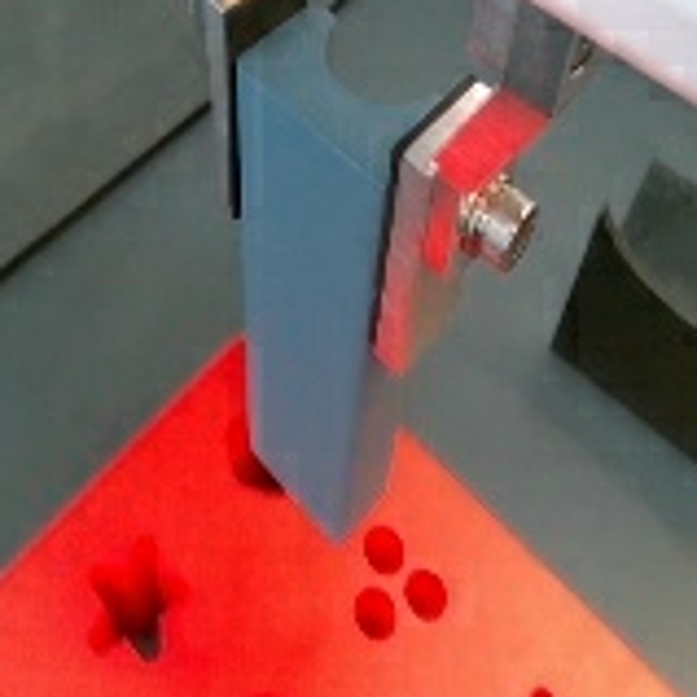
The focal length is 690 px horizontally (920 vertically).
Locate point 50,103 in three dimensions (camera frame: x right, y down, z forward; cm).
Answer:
(-17.3, -10.7, 38.8)

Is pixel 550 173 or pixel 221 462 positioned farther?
pixel 550 173

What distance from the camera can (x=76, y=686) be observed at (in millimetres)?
225

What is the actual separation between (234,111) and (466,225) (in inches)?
2.02

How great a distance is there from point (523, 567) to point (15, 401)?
251mm

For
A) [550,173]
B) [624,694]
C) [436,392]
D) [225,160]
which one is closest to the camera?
[225,160]

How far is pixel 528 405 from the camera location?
0.364m

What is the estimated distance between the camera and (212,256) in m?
0.397

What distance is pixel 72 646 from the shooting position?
23.1 centimetres

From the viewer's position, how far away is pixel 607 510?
0.337 metres

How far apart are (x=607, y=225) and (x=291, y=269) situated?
22.7 cm

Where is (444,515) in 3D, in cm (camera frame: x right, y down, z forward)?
(3.7, 4.9, 27.1)

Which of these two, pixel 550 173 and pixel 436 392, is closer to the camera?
pixel 436 392

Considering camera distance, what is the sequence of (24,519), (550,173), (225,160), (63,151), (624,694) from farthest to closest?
(550,173)
(63,151)
(24,519)
(624,694)
(225,160)

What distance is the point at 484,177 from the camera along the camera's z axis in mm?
108

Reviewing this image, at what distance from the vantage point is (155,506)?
10.26 inches

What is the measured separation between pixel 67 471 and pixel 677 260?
341 millimetres

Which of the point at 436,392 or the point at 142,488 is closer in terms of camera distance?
the point at 142,488

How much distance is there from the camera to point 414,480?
277 millimetres

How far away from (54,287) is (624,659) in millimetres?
313

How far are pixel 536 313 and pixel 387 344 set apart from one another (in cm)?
27.8

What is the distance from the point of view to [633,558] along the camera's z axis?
12.79 inches

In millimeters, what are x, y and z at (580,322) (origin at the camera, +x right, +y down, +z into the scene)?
(118, -10, 362)
